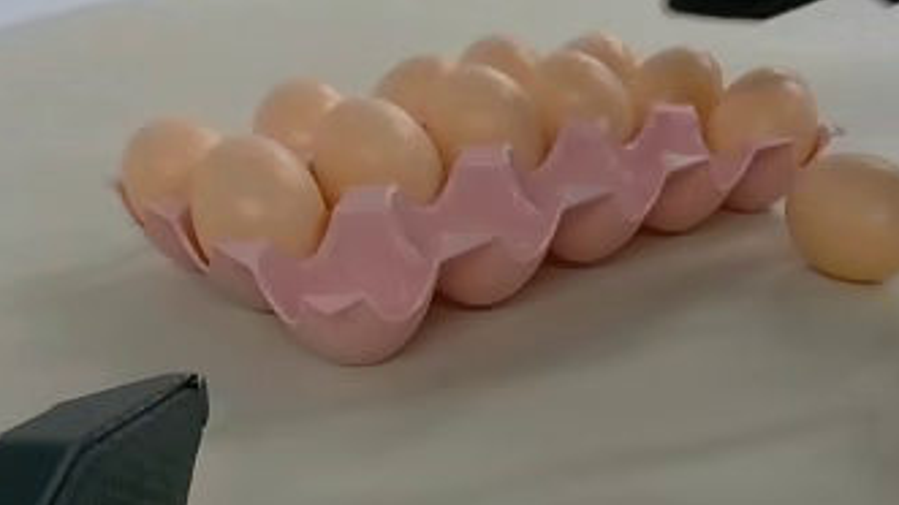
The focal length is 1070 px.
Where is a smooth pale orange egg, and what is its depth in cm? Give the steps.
Pixel: (373, 142)
Edge pixels: (316, 150), (435, 150)
Size in the image = 435 - 316 = 119 px
Actual size ≈ 3.6 cm
Depth = focal length × actual size / size in the image = 1070 × 3.6 / 119 = 32.4 cm
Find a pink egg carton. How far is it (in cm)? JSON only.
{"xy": [471, 248], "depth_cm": 29.9}
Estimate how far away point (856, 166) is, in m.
0.33
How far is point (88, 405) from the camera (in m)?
0.09
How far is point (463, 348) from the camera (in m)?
0.31
